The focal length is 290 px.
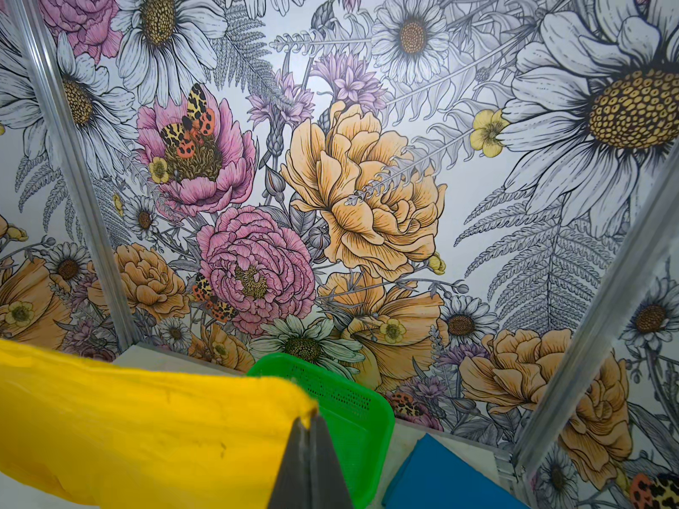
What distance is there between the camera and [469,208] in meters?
0.56

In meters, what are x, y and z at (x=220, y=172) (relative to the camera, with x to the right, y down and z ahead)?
(-0.276, -0.175, 0.639)

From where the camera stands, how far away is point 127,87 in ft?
2.00

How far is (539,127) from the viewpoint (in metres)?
0.49

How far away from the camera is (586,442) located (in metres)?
0.56

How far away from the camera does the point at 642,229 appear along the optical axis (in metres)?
0.49

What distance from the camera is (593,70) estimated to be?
457 mm

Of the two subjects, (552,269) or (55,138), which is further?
(55,138)

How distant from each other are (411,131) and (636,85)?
11.48 inches

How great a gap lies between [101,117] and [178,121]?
22.3cm

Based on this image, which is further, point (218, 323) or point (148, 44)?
point (218, 323)

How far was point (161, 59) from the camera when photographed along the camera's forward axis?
574mm

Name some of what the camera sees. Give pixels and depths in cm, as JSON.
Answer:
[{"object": "back wall", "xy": [349, 177], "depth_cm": 58.4}, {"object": "green basket", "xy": [343, 408], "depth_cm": 73.3}]

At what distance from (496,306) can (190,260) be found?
29.46 inches

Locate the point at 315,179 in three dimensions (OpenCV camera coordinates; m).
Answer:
(-0.053, -0.144, 0.601)

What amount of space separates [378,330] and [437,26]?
550mm

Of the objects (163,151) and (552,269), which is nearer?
(552,269)

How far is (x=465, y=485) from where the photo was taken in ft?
1.92
